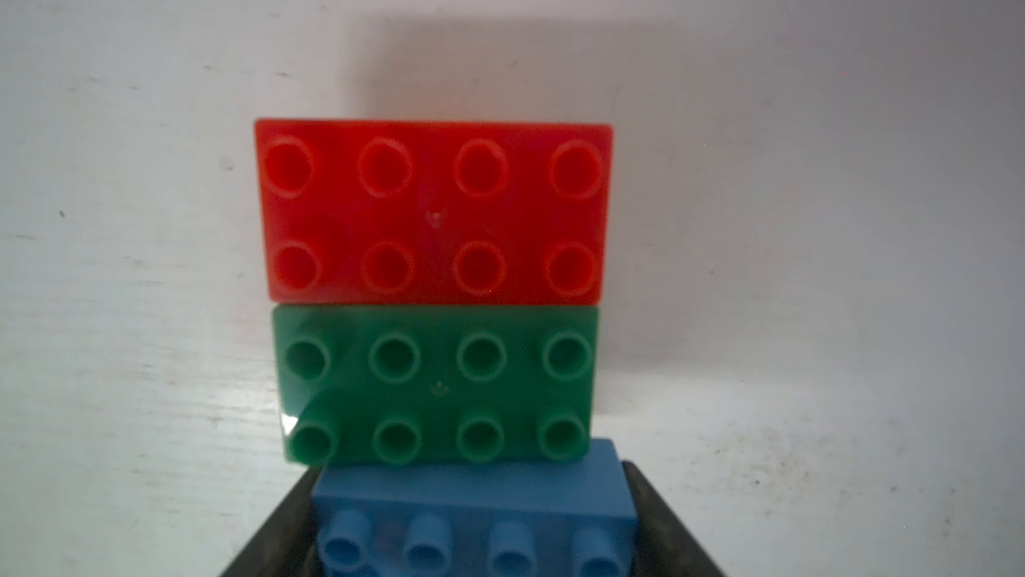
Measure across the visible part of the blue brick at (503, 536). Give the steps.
Real size ≈ 5.3 cm
Opposite edges: (321, 556), (636, 523)
Apparent size = sqrt((636 - 321)^2 + (556 - 523)^2) = 317 px
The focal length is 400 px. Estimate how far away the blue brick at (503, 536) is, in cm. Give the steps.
Depth = focal length * real size / apparent size = 400 * 5.3 / 317 = 6.7 cm
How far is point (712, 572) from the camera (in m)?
0.055
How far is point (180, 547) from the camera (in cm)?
12.8
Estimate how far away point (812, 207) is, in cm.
11.7
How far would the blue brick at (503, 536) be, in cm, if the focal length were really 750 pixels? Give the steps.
Depth = focal length * real size / apparent size = 750 * 5.3 / 317 = 12.5 cm
